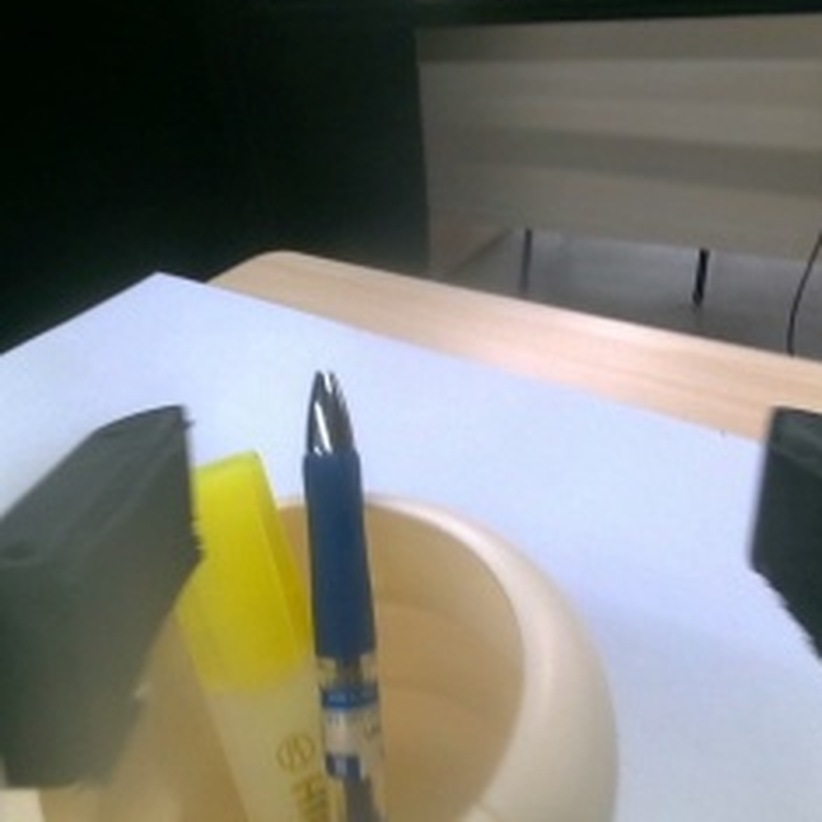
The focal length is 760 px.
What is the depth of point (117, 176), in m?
0.797
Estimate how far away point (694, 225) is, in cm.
137.7
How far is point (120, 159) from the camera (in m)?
0.799
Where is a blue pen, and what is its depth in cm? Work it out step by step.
Pixel: (330, 463)
Opposite edges: (311, 600), (367, 596)
Span in pixels = √((367 − 311)² + (600 − 596)²) = 56 px
Actual span ≈ 1.0 cm
Distance from the camera = focal length × actual span / span in pixels = 760 × 1.0 / 56 = 13.6 cm
